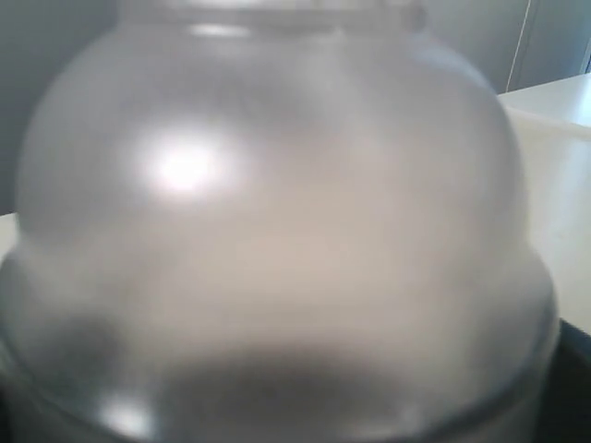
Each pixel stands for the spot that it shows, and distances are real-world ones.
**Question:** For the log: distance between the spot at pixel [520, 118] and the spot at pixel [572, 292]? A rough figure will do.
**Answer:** Estimated: 43 centimeters.

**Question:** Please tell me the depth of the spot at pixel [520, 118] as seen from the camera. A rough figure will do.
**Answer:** Approximately 69 centimeters.

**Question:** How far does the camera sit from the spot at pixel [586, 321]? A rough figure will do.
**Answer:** That's 30 centimeters.

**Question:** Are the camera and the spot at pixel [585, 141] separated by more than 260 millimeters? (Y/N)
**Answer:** Y.

